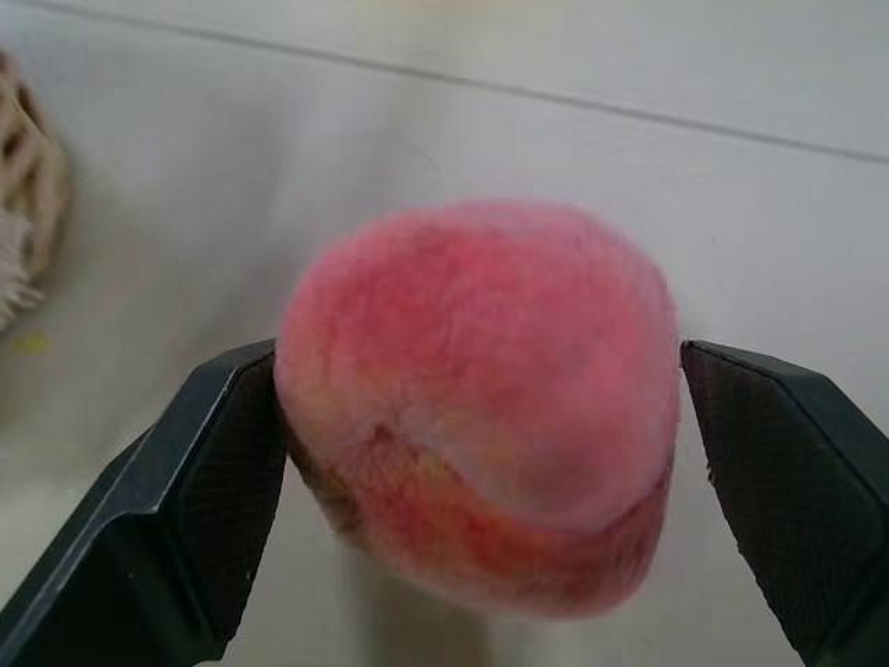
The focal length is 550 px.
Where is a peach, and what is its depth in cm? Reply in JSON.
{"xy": [478, 418], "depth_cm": 6.4}
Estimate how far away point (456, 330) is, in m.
0.064
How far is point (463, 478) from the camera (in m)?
0.067
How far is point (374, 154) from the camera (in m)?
0.177
